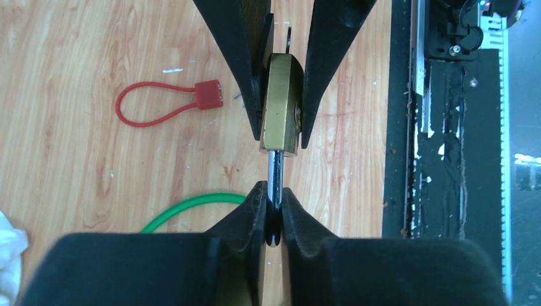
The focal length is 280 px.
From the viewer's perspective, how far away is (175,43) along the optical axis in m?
0.374

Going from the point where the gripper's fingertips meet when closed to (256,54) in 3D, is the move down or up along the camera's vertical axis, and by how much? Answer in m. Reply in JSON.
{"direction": "up", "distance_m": 0.057}

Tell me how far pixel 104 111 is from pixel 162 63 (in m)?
0.099

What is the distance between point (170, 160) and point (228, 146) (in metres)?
0.076

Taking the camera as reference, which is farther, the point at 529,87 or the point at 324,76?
the point at 529,87

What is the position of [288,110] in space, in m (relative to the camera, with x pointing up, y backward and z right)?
(0.018, -0.110, 0.005)

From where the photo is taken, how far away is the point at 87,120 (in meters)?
0.358

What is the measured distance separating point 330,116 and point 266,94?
26.5cm

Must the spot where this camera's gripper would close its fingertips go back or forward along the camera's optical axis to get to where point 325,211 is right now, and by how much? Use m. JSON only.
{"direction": "forward", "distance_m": 0.203}

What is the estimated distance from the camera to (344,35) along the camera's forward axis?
87 millimetres

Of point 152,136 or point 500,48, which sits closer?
point 152,136

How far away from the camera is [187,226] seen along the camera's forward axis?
1.132 feet

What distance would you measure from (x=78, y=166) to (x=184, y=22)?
0.236 metres

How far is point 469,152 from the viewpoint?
0.364m

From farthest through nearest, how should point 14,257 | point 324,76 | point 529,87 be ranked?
1. point 529,87
2. point 14,257
3. point 324,76

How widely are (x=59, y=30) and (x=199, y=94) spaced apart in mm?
221

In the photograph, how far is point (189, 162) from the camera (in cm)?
35.5

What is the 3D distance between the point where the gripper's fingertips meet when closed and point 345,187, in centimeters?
22.7

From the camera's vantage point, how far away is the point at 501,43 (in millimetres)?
386

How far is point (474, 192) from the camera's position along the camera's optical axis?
357 millimetres

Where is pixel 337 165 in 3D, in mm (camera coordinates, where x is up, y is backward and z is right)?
(-13, -360, 81)

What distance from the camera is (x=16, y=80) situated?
0.361 metres

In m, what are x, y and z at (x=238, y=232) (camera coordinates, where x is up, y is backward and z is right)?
(-0.023, -0.082, -0.011)

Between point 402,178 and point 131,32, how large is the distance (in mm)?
420

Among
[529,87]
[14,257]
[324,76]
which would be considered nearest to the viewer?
[324,76]

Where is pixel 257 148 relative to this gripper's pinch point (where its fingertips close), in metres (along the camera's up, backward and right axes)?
(0.028, -0.210, -0.023)

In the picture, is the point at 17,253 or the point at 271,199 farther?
the point at 17,253
